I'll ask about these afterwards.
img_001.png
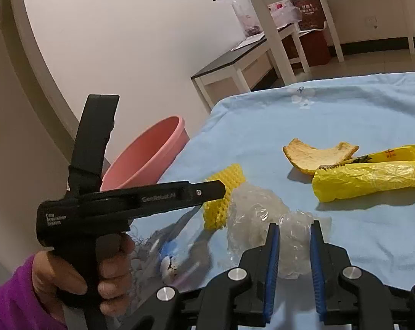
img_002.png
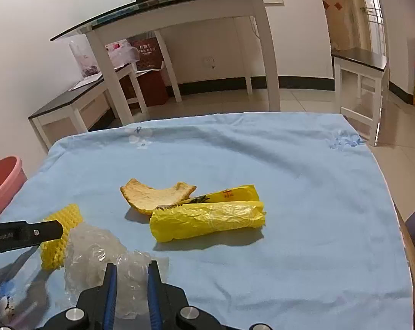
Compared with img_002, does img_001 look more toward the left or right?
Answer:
left
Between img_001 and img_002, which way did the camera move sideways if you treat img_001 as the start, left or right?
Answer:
right
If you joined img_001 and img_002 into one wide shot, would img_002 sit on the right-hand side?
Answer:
yes
